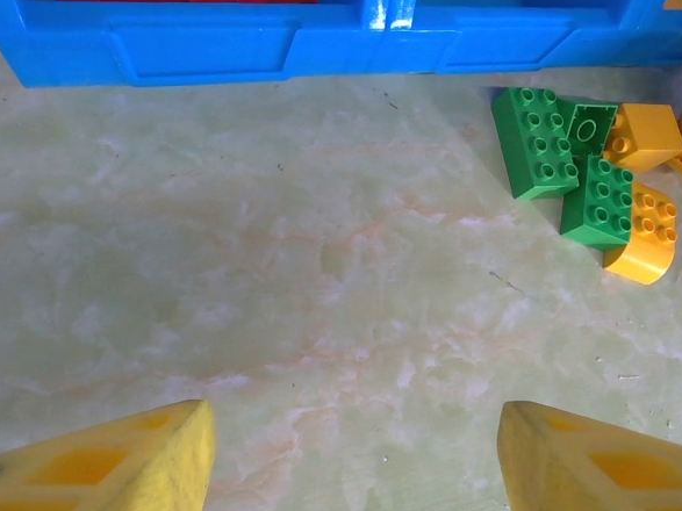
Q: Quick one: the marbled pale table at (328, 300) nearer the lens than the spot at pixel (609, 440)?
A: no
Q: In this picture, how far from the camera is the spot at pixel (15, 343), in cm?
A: 18.5 centimeters
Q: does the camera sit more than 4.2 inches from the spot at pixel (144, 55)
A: yes
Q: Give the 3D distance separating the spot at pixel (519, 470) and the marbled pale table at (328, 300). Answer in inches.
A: 5.7 inches
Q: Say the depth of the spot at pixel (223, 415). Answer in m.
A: 0.197 meters
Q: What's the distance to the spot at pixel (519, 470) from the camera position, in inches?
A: 3.3 inches
